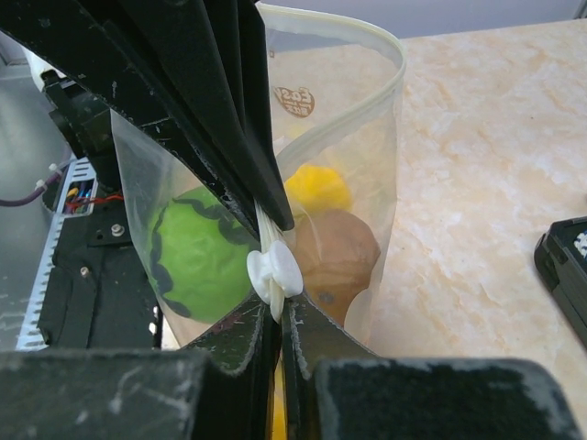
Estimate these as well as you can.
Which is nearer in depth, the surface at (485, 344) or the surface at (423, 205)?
surface at (485, 344)
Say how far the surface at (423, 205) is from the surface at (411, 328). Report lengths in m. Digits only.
0.146
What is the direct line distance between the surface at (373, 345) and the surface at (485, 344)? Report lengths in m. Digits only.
0.097
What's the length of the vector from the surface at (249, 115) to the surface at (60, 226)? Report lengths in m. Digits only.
0.394
